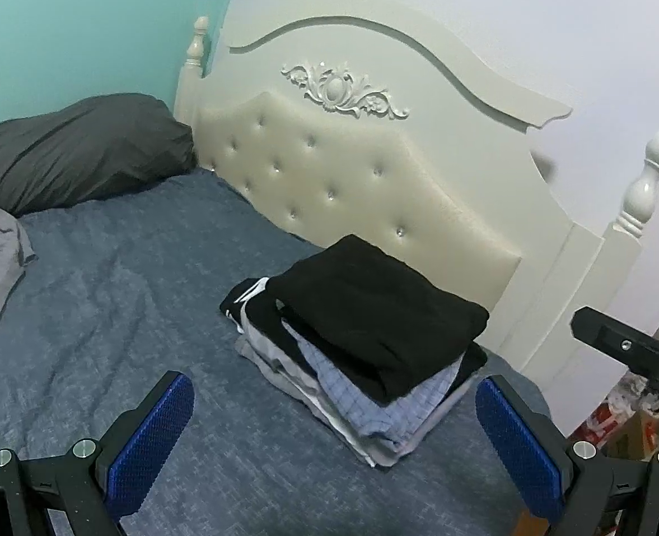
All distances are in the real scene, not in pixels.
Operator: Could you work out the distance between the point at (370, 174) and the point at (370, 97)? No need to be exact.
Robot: Around 18cm
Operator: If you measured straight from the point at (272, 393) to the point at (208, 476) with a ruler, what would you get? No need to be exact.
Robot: Around 17cm
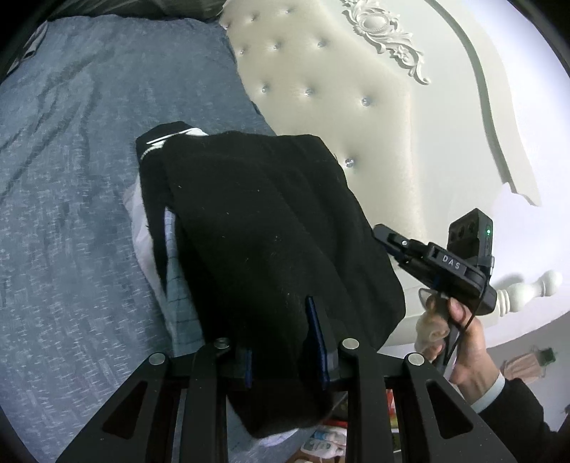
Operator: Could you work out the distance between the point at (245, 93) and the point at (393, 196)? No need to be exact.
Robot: Around 47cm
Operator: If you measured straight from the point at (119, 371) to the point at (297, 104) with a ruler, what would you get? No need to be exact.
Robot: Around 59cm
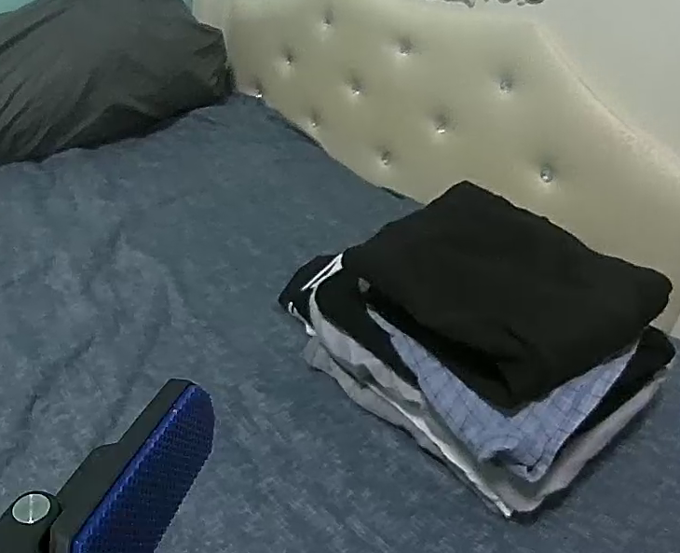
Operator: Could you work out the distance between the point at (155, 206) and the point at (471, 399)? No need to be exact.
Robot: Around 65cm
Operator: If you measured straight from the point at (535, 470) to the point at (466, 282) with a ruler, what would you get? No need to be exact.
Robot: Around 16cm
